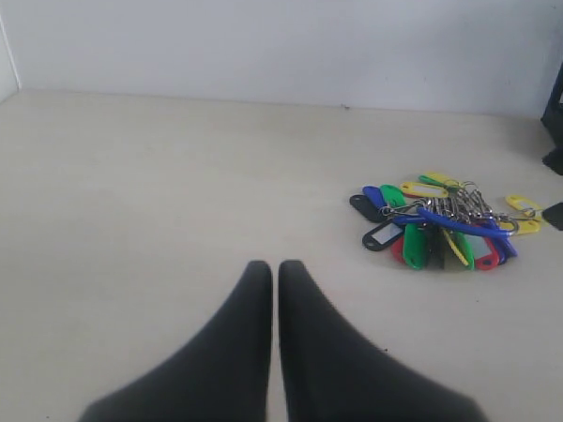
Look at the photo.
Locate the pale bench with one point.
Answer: 120,174
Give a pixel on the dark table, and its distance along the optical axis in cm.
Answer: This image doesn't seem to have a dark table in it.
